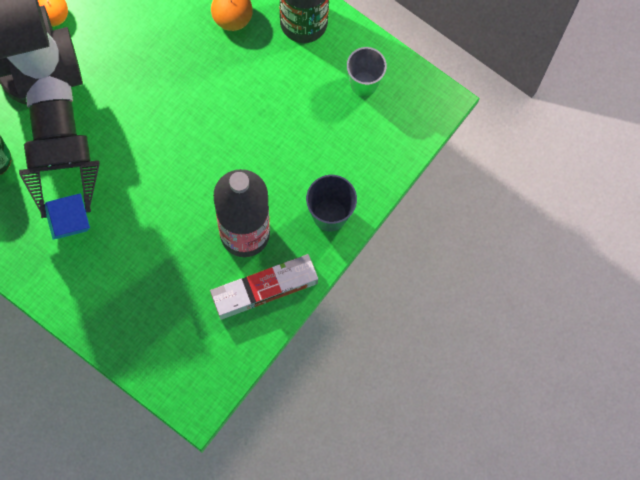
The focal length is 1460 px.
What is the distance between the camera and the cup at 365,70? (in feet) Answer in a sentence.
Answer: The distance between the lens and the cup at 365,70 is 8.6 feet.
Give the depth of the cube at 66,216 relative to the camera. (in feet) Answer in a sentence.
Answer: By my estimate, the cube at 66,216 is 8.0 feet from the camera.
Please determine whether the box at 264,286 is closer to the camera than the spot at pixel 362,256. Write 1 for yes and 0 for no.
Answer: 1
Please estimate how far the box at 264,286 lies from the spot at pixel 22,26. (in feet) Answer in a sentence.
Answer: The direct distance between the box at 264,286 and the spot at pixel 22,26 works out to 2.0 feet.
I need to know: is the bottle at 242,212 nearer the camera than the spot at pixel 470,456 is? Write 1 for yes and 0 for no.
Answer: 1
Are the camera and the spot at pixel 304,17 more than 4.7 feet apart? Write 1 for yes and 0 for no.
Answer: 1
Depth reading at the spot at pixel 22,26? (in feet) Answer in a sentence.
Answer: The range from the camera to the spot at pixel 22,26 is 7.4 feet.
What distance separates the spot at pixel 3,143 from the camera? (in feet) Answer in a sentence.
Answer: The spot at pixel 3,143 is at a depth of 8.2 feet.
